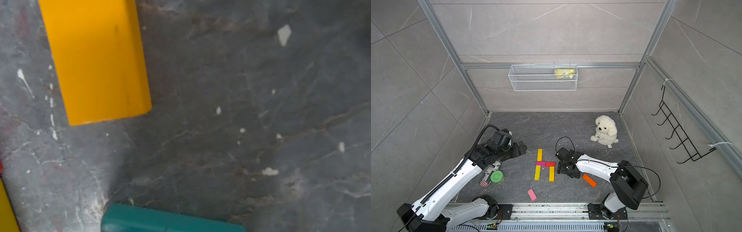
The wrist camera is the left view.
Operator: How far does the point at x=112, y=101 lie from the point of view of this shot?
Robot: 8.6 cm
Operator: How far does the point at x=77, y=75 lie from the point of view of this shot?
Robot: 8.6 cm
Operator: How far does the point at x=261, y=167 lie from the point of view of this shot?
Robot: 10.0 cm
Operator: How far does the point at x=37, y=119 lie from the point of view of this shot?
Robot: 10.6 cm
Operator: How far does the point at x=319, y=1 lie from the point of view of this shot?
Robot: 9.0 cm
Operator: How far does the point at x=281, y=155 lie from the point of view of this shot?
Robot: 9.9 cm
